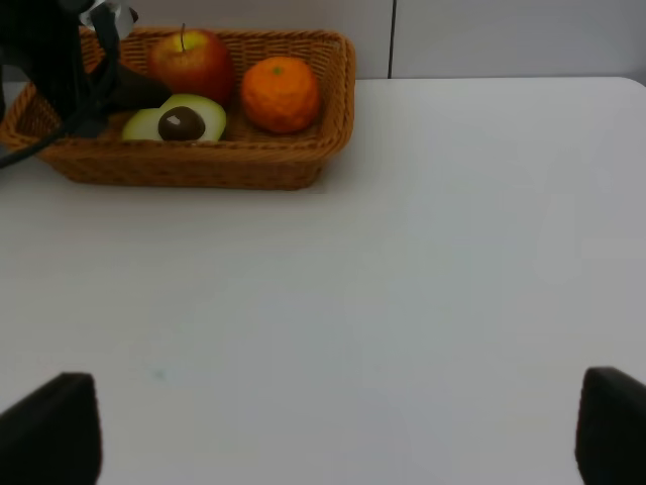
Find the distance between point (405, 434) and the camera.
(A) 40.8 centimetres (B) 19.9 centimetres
A
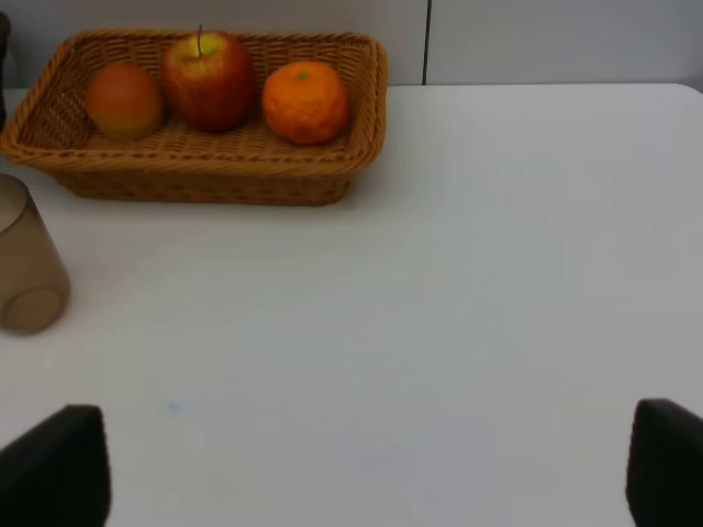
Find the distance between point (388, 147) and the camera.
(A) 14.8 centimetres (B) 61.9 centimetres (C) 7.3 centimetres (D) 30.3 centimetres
B
